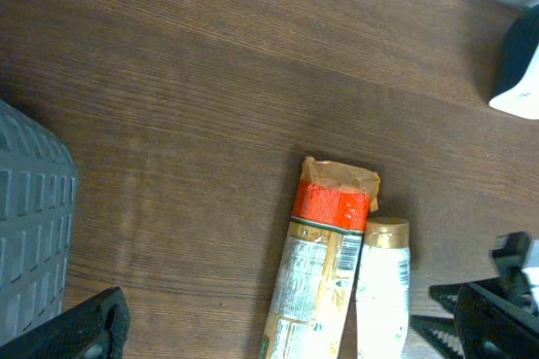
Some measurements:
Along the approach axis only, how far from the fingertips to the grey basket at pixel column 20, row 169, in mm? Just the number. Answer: 102
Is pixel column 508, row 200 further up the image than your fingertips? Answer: yes
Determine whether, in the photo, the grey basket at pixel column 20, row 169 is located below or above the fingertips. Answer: above
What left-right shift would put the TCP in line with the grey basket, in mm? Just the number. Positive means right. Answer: -156
